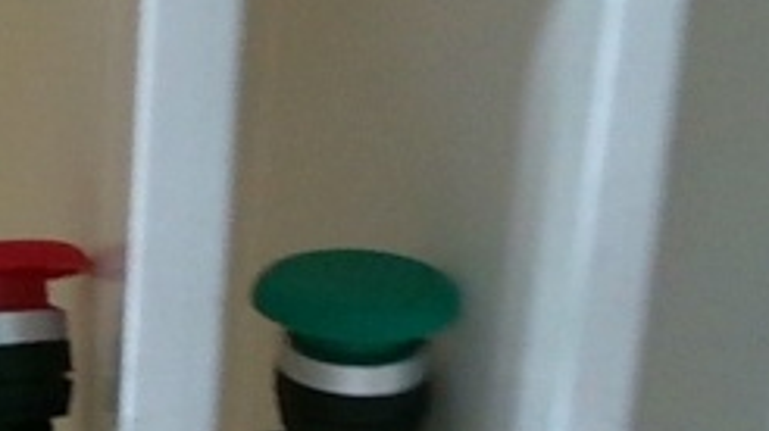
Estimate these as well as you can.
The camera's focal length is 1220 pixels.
**Question:** From end to end, how long is the green button? In meters, please. Number only.
**Answer:** 0.036

**Question:** How far does the camera sit from the green button? In meters, please. Number only.
**Answer:** 0.217

